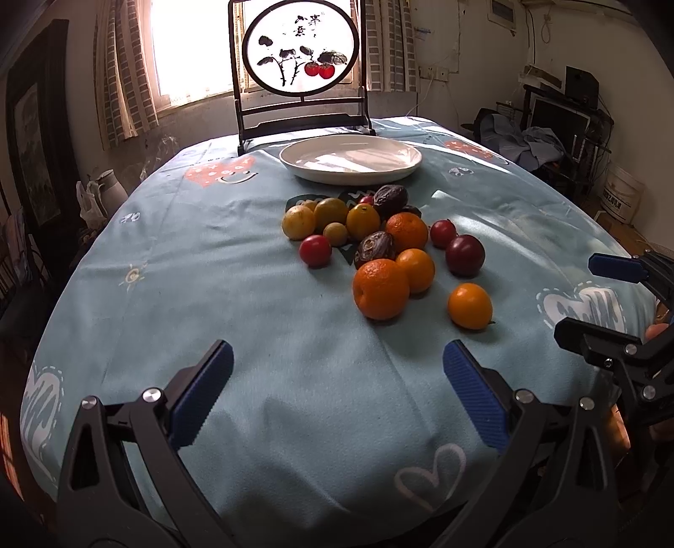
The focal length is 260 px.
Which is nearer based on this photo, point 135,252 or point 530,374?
point 530,374

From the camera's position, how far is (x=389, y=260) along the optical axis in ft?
0.64

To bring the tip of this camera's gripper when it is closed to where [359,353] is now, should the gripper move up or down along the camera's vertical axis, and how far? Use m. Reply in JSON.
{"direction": "down", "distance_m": 0.025}

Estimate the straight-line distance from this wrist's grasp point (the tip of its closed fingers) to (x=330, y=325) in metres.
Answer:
0.07

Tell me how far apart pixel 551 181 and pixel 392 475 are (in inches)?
47.47

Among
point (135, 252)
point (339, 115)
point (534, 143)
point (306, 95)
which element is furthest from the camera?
point (534, 143)

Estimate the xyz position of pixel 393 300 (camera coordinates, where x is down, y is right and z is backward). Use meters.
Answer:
(0.024, 0.040, -0.181)

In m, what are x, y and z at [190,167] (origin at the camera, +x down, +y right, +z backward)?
(-0.227, -0.336, -0.491)

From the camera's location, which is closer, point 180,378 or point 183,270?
point 180,378

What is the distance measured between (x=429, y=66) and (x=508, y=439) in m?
1.58

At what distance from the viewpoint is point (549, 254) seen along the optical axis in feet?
0.79

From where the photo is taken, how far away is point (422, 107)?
1163mm

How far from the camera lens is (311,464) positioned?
110 millimetres

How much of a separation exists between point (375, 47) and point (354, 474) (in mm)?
1272

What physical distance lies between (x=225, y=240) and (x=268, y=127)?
0.46m

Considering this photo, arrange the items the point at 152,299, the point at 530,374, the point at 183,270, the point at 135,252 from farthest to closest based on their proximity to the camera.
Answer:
the point at 135,252
the point at 183,270
the point at 152,299
the point at 530,374

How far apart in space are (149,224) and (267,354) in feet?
1.03

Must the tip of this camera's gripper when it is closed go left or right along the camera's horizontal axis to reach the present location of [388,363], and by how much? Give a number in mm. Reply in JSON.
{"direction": "right", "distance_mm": 35}

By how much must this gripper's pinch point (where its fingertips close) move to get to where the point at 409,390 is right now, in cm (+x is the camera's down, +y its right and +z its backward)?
(4.2, 4.5, -1.3)

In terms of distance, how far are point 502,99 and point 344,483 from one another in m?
1.88

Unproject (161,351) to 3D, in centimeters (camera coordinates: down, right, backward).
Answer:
(7.1, -14.8, -17.2)

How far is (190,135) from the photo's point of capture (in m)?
1.02

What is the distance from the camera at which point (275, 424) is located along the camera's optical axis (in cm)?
13.1

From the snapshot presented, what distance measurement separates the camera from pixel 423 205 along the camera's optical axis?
334 millimetres

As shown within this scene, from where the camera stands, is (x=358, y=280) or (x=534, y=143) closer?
(x=358, y=280)

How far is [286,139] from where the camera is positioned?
0.63 metres

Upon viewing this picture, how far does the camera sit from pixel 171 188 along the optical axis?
0.41 metres
